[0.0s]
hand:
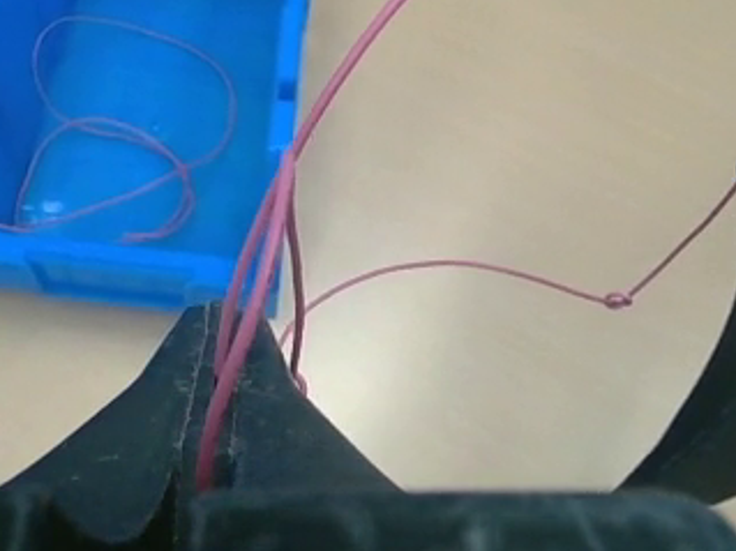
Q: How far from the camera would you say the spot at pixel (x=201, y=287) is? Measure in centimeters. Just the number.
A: 39.3
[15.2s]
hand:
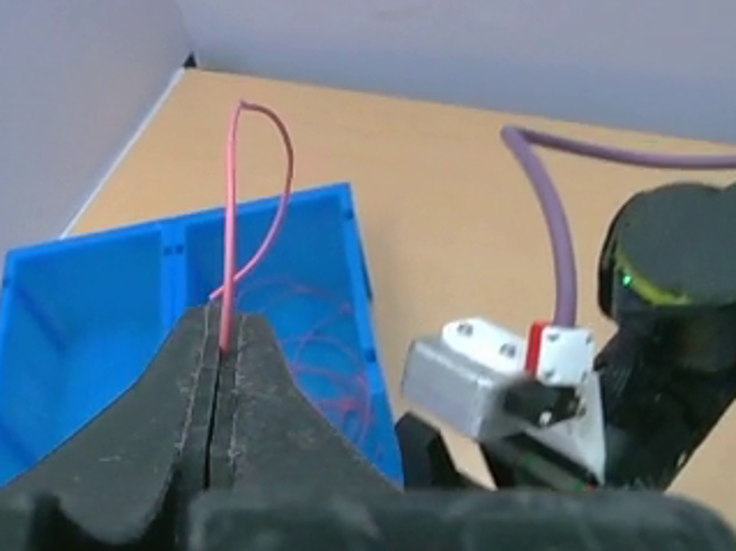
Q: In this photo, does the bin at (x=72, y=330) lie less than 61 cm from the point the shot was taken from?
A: no
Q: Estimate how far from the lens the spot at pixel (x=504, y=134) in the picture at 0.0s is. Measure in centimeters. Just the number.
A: 51.7
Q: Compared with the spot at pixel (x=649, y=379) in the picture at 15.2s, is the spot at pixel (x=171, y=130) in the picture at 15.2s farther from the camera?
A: yes
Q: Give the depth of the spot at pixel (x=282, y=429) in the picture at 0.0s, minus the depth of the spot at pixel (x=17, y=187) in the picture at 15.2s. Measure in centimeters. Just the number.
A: -74.9
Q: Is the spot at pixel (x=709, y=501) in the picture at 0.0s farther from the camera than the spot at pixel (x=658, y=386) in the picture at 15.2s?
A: no
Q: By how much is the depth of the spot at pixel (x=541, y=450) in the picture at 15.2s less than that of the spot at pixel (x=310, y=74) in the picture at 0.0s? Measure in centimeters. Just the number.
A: 14.3
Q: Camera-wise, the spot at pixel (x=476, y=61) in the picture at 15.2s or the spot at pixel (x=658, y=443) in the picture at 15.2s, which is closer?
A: spot at pixel (x=658, y=443) in the picture at 15.2s
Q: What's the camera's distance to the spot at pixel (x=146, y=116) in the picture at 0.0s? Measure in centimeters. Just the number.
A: 48.3
